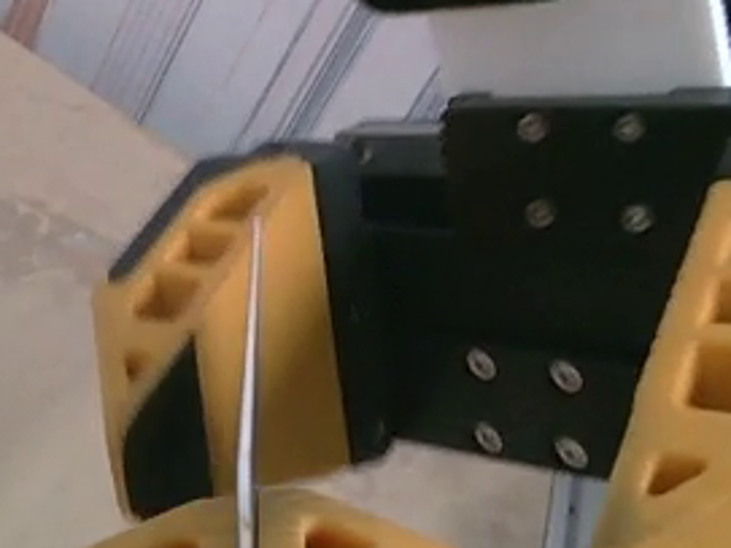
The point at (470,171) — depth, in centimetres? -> 18.7cm
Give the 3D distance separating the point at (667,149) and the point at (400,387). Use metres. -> 0.071m
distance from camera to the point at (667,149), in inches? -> 6.7in
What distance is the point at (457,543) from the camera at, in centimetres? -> 54.6cm
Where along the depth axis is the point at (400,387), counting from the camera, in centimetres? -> 21.0cm
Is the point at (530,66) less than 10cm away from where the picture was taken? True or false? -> False
